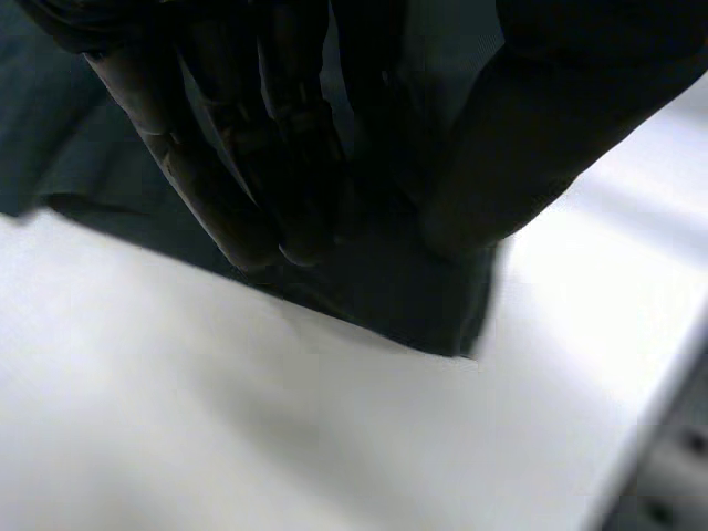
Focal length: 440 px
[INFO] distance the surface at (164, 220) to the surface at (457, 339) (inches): 6.0
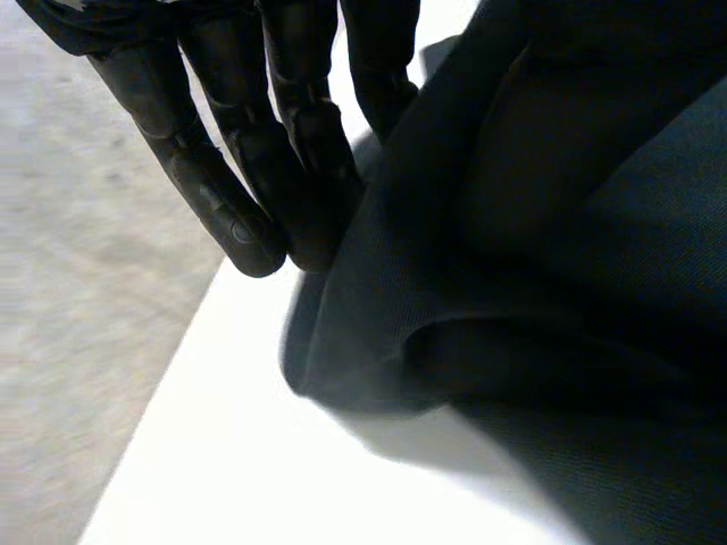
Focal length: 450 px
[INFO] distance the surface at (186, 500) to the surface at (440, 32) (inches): 18.1
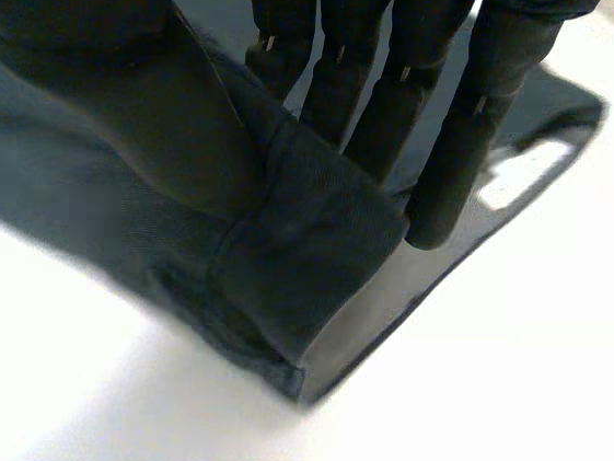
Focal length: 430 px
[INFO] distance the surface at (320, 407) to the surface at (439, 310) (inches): 3.4
